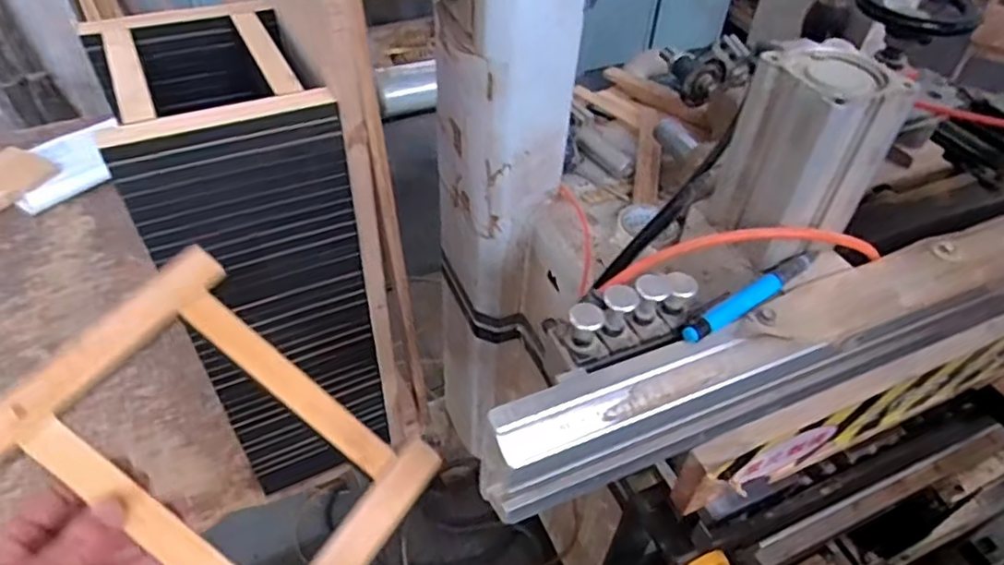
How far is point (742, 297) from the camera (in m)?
0.388
